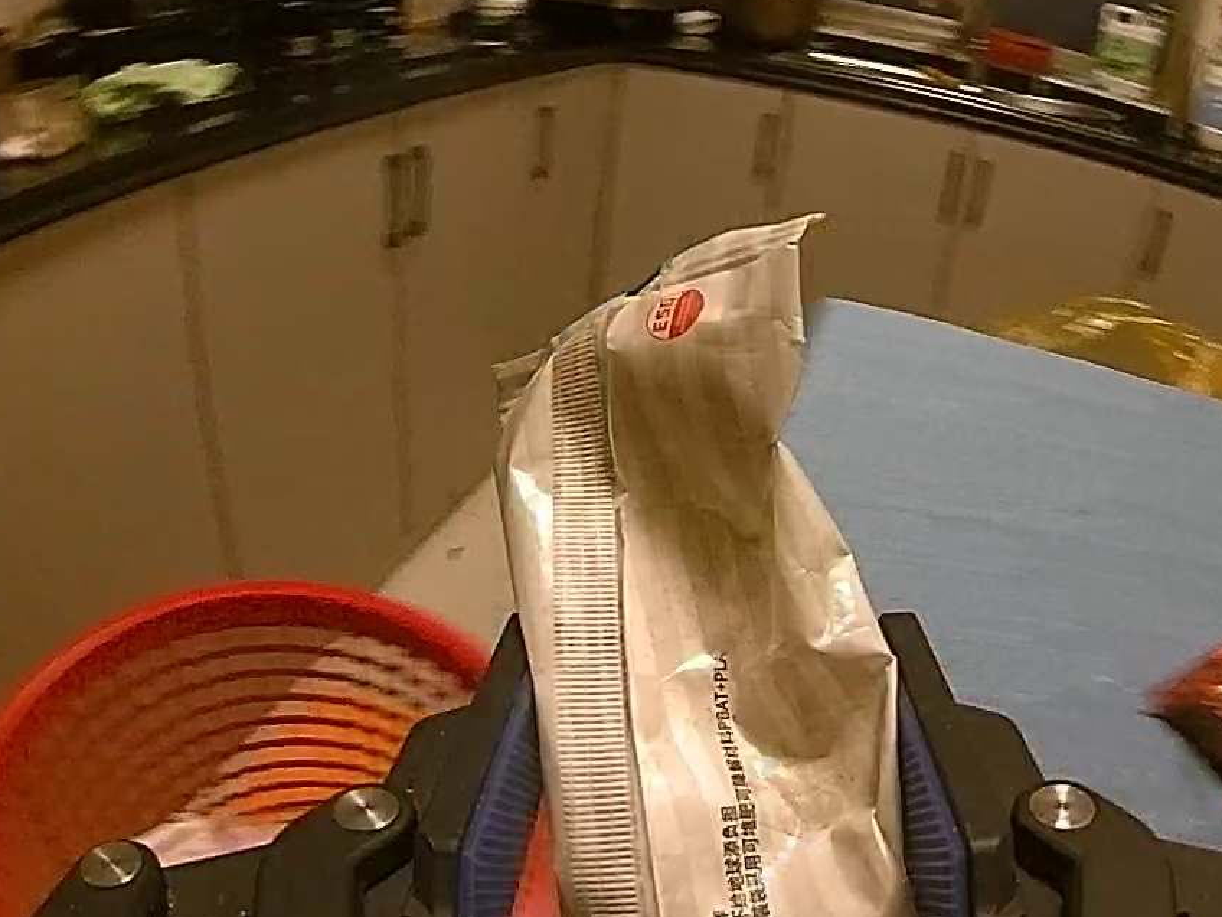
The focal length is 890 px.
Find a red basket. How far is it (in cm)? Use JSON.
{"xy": [203, 718], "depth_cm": 30.2}
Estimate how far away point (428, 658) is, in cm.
30.5
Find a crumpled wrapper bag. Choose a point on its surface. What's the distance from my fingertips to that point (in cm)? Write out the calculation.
Where the fingertips would meet: pixel (713, 639), depth ≈ 13.1 cm
Crumpled wrapper bag: pixel (722, 646), depth ≈ 10.6 cm
Ahead = object depth - fingertip depth = 10.6 - 13.1 = -2.5 cm
Right of the fingertips ≈ 0.1 cm
Down from the fingertips ≈ -0.5 cm
Total distance = √(ahead² + right² + down²) = √((-2.5)² + 0.1² + (-0.5)²) = 2.6 cm
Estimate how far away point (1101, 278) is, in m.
1.63
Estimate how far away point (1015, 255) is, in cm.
165.7
